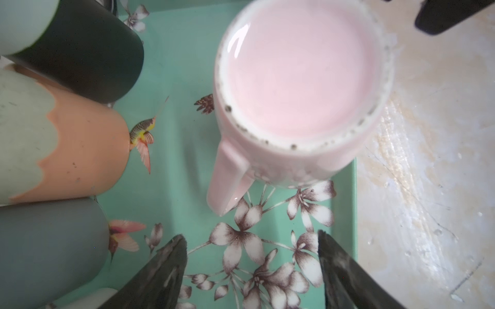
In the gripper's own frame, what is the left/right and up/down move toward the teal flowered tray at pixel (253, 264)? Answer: The gripper should go 3 millimetres right and 58 millimetres down.
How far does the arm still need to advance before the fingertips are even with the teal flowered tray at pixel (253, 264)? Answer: Estimated 25 millimetres.
